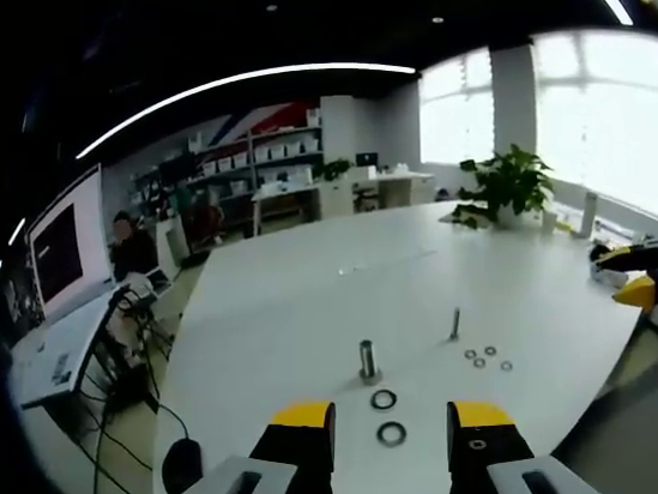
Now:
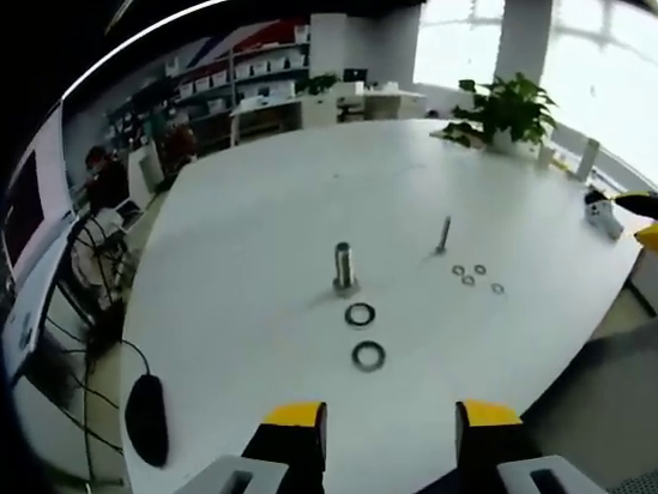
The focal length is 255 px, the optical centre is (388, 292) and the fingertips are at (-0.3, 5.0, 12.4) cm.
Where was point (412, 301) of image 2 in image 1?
[429, 385]
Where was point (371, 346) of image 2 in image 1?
[394, 426]
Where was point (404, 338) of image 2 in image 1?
[423, 418]
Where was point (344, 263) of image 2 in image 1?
[368, 357]
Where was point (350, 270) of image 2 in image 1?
[374, 362]
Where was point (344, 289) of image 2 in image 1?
[369, 378]
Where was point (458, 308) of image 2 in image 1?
[470, 388]
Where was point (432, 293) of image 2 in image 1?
[446, 377]
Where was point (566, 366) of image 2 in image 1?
[573, 426]
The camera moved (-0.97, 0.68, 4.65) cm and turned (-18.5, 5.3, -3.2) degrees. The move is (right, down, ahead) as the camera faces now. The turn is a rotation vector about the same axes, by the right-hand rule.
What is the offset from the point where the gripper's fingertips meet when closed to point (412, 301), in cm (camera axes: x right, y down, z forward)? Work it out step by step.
Same point in image 1: (429, 385)
Lens distortion: too large to triangulate
Estimated depth ≈ 31.0 cm
Right of the camera = (x − centre x) × depth / focal length = (412 − 388) × 31.0 / 255 = 2.9 cm
Down from the camera = (y − centre y) × depth / focal length = (301 − 292) × 31.0 / 255 = 1.1 cm
Offset = (right, down, depth) − fingertips = (2.9, 1.1, 31.0) − (-0.3, 5.0, 12.4) = (3.2, -3.9, 18.6) cm
Between the fingers? no
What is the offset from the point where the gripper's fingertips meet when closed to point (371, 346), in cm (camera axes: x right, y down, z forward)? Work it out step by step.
Same point in image 1: (394, 426)
Lens distortion: too large to triangulate
Estimated depth ≈ 26.6 cm
Right of the camera ≈ -1.7 cm
Down from the camera ≈ 5.8 cm
Offset = (right, down, depth) − fingertips = (-1.7, 5.8, 26.6) − (-0.3, 5.0, 12.4) = (-1.4, 0.8, 14.2) cm
Between the fingers? no
